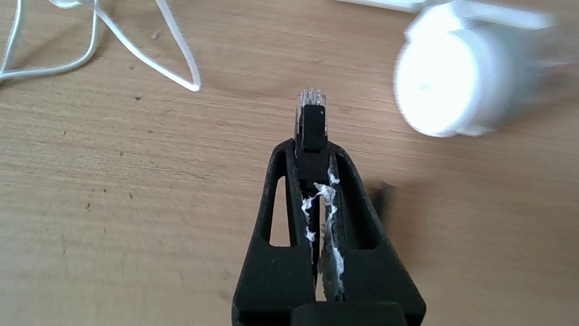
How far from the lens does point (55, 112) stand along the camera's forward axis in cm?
17.5

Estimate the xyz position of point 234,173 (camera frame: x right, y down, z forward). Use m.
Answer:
(-0.031, 0.006, 0.183)

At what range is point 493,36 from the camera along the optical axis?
0.163m

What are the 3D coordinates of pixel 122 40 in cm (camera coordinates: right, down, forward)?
(-10.0, -7.3, 18.8)

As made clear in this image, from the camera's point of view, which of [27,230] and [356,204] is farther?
[27,230]

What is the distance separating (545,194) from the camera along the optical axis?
201 mm

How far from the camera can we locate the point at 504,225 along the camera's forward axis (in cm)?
19.4

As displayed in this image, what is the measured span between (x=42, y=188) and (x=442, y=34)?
22.6cm

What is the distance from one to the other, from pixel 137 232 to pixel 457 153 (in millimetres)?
194

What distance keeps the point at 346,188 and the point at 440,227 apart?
11.5cm

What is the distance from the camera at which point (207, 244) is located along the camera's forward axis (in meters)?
0.174

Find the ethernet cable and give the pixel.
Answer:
(312, 125)

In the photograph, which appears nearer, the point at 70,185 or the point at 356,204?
the point at 356,204

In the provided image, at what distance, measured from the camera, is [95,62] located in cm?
18.4

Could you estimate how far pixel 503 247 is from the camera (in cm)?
19.0

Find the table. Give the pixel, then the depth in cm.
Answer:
(89, 190), 16.9 cm

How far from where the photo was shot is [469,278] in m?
0.184

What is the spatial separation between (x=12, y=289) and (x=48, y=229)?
0.034 meters
